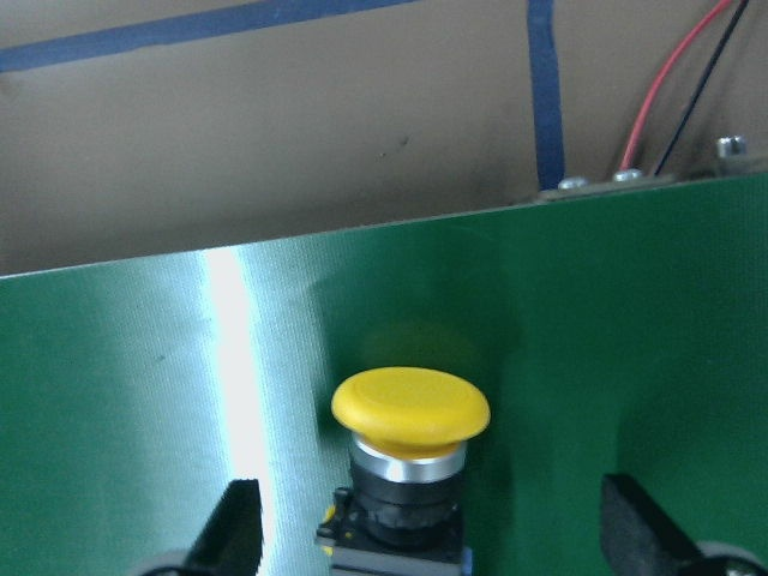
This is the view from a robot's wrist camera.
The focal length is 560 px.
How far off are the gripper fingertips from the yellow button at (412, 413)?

0.033 m.

